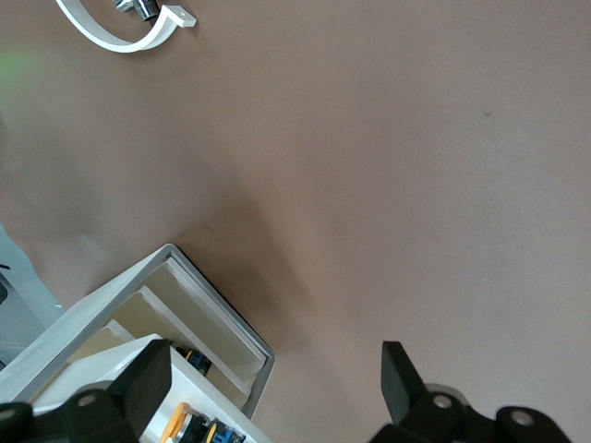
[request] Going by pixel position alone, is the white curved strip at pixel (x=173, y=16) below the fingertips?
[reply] No.
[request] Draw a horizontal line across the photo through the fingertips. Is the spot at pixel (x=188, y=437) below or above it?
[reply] The spot at pixel (x=188, y=437) appears below the fingertips in the photo.
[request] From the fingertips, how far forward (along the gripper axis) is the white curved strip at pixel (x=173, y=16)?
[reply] Still 210 millimetres.
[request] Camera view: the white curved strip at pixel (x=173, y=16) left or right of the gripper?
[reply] Easy: left.
